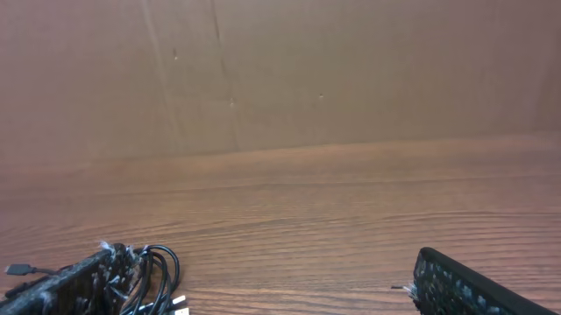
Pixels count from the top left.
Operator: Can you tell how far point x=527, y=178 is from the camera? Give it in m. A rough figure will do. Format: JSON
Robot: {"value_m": 0.43}
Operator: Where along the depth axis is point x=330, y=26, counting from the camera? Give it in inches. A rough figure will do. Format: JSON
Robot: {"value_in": 21}
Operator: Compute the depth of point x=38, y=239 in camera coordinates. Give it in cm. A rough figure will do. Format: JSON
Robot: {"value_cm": 44}
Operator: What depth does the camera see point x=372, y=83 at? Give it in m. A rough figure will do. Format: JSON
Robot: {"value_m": 0.56}
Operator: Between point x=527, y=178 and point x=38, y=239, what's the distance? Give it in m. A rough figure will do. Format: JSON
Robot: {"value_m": 0.76}
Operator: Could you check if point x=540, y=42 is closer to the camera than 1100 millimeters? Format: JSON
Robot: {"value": true}
